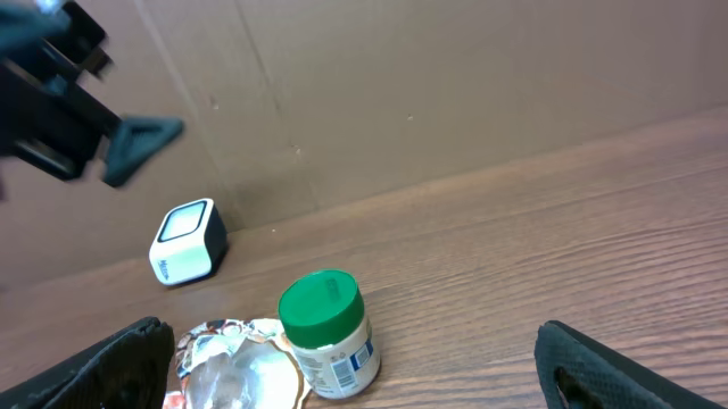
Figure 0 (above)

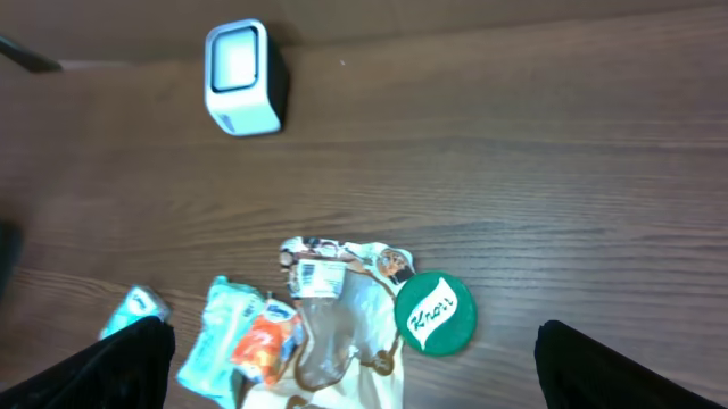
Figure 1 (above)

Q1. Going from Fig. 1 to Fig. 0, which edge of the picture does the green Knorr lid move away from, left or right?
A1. Right

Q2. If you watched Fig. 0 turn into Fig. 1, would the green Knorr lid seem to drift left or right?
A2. Right

